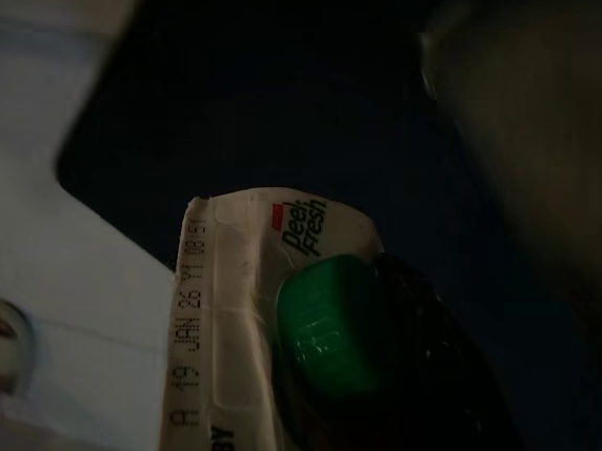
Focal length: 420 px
[request] What's the distance from my viewpoint to the milk carton at x=234, y=332, in inches? A rough figure will do.
[reply] Approx. 3 in.
[request] What is the distance between the green cap at x=334, y=322 and the spot at pixel x=204, y=299, measured point to point, in inches? A rough figure will do.
[reply] Approx. 1 in.
[request] Give the depth of the spot at pixel x=372, y=273 relative to the camera. (in inches) A rough figure will do.
[reply] Approx. 3 in.
[request] The green cap at x=334, y=322 is how far from the camera, in inches? A rough figure will do.
[reply] Approx. 3 in.
[request] Can you tell how far the spot at pixel x=257, y=311 is from the camera, in inches? A rough figure will do.
[reply] Approx. 3 in.
[request] Please tell me the depth of the spot at pixel x=200, y=315 as seen from the camera. (in inches) A rough figure will do.
[reply] Approx. 3 in.
[request] Does the spot at pixel x=247, y=361 sit beyond the 7 in mark from the camera?
[reply] No.
